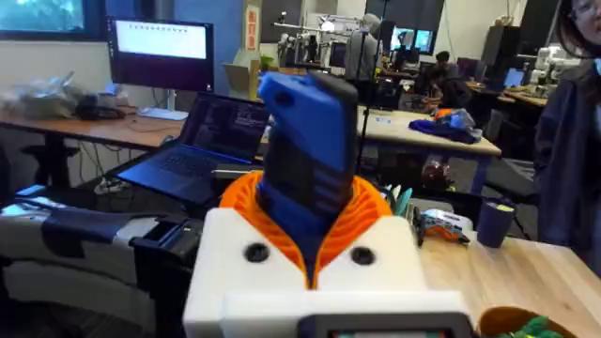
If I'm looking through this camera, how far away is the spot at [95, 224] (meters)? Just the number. 0.371
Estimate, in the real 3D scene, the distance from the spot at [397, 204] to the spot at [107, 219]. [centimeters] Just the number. 58.4
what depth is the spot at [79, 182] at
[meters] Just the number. 2.350
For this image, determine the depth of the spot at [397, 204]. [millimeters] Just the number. 776
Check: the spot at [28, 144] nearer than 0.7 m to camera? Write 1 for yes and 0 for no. 0
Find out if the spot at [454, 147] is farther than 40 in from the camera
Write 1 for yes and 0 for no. 1
